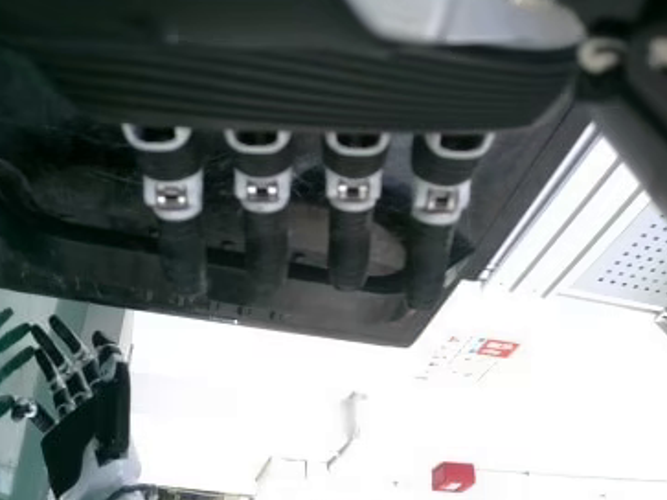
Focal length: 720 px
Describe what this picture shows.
A close view of four black robotic fingers with silver and white joints in front of a glossy black surface, with another black robotic hand at the lower left and a bright white background with a small red object.

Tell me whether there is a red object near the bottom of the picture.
Yes, there is.

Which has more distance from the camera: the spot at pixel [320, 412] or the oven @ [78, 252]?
The spot at pixel [320, 412]

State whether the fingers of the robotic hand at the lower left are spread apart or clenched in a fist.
spread apart

